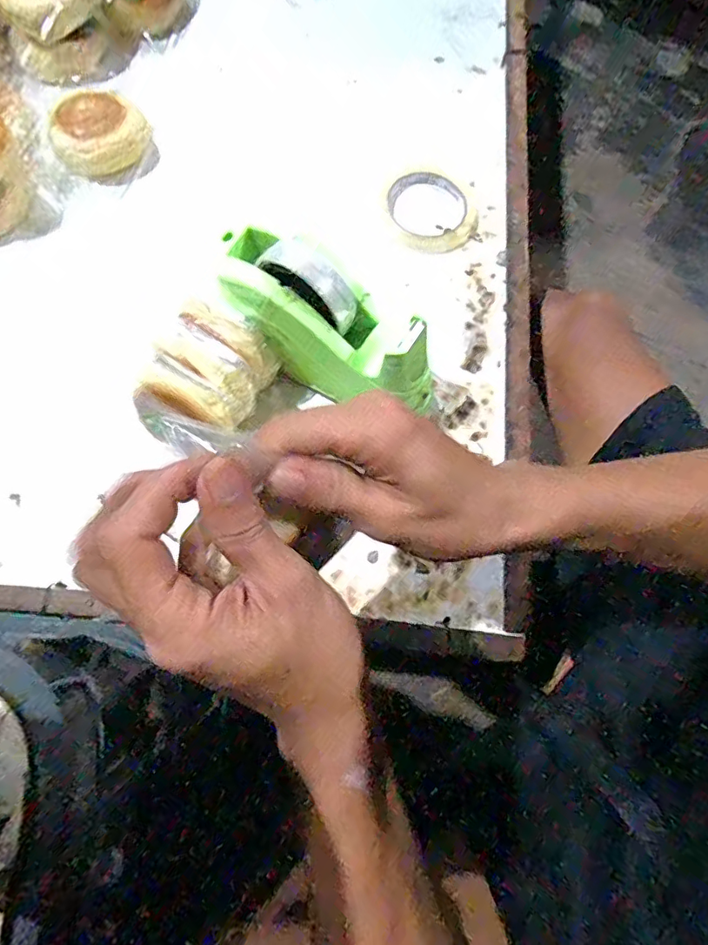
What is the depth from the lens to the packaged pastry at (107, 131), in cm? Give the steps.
Edges: (48, 134), (152, 134)
Actual size across the view: about 10.5 cm
Size in pixels = 152 - 48 = 104 px
Focal length: about 530 px
Distance = focal length * actual size / size in pixels = 530 * 10.5 / 104 = 53.5 cm
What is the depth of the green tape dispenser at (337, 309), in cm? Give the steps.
Edges: (226, 249), (433, 404)
Actual size across the view: about 21.2 cm
Size in pixels = sqrt((433 - 226)^2 + (404 - 249)^2) = 259 px
Distance = focal length * actual size / size in pixels = 530 * 21.2 / 259 = 43.4 cm
